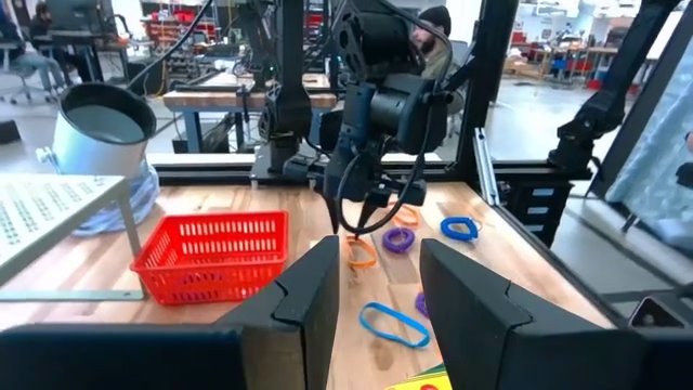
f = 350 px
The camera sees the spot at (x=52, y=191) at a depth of 0.30m.
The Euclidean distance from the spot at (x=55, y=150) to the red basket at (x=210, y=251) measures 0.24m.
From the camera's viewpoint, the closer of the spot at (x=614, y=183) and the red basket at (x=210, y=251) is the red basket at (x=210, y=251).
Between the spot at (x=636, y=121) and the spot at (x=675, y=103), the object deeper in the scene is the spot at (x=636, y=121).
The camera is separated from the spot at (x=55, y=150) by 0.45m.
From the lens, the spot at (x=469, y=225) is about 0.52m away.
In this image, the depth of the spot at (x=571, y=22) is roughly 4.03m.
